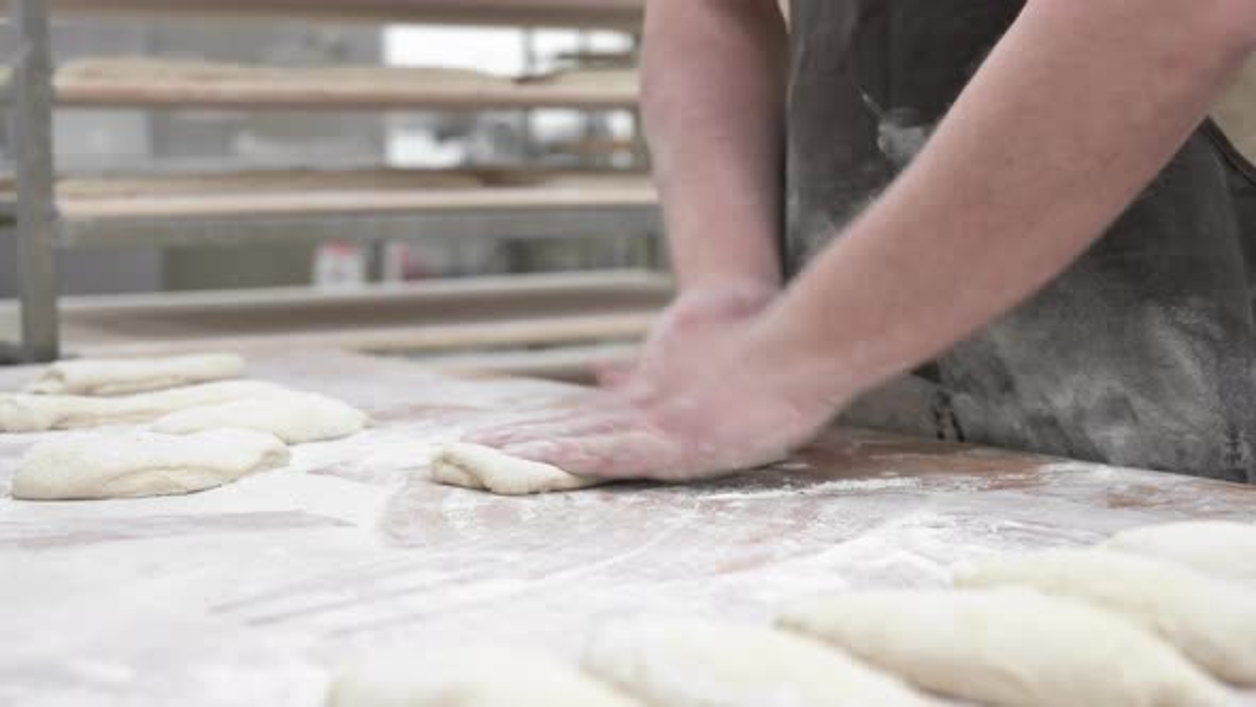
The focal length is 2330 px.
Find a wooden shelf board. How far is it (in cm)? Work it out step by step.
Position in the image: (328, 88)
Edges: (56, 84), (635, 92)
Size in pixels = √((635 − 56)² + (92 − 84)²) = 579 px
Actual size ≈ 57.3 cm
Distance = focal length × actual size / size in pixels = 2330 × 57.3 / 579 = 230.6 cm
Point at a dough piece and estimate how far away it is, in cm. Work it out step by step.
Position in the image: (143, 465)
Edges: (13, 478), (286, 452)
Size in pixels = √((286 − 13)² + (478 − 452)²) = 274 px
Actual size ≈ 15.2 cm
Distance = focal length × actual size / size in pixels = 2330 × 15.2 / 274 = 129.3 cm
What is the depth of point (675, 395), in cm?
128.2
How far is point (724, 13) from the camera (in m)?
1.56
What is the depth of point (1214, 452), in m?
1.37
